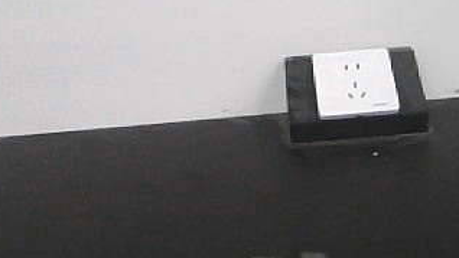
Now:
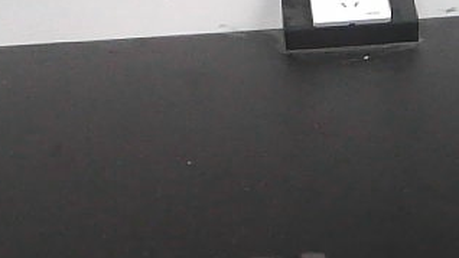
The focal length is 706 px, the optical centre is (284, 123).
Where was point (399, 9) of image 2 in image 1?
[407, 99]
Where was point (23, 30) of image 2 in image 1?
[21, 120]
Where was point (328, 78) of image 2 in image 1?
[336, 181]
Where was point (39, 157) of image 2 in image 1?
out of view
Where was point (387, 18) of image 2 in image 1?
[396, 109]
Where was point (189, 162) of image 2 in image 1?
out of view
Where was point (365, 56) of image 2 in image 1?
[374, 153]
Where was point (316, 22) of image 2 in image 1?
[322, 114]
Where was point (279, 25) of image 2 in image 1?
[283, 110]
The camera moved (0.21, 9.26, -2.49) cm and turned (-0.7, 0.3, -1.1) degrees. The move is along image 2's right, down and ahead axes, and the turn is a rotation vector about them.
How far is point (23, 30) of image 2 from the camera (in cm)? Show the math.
Match in image 1: (21, 120)
Lens distortion: small
With the camera's turn undone = (21, 120) rotated by (0.7, -0.3, 1.1) degrees = (17, 106)
Parallax in y = 106 - 30 = 76 px
Pixels from centre = 106 - 123 = -17 px
Depth = (focal length * move down - pixels from centre * move ahead) / parallax = (706 * 9.26 - (-17) * (-2.49)) / 76 = (6537.56 - 42.33) / 76 = 6495.23 / 76 = 85.5 cm
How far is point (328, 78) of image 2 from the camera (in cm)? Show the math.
Match in image 1: (336, 181)
Lens distortion: small
With the camera's turn undone = (336, 181) rotated by (0.7, -0.3, 1.1) degrees = (331, 173)
Parallax in y = 173 - 78 = 95 px
Pixels from centre = 173 - 123 = 50 px
Depth = (focal length * move down - pixels from centre * move ahead) / parallax = (706 * 9.26 - 50 * (-2.49)) / 95 = (6537.56 - (-124.5)) / 95 = 6662.06 / 95 = 70.1 cm
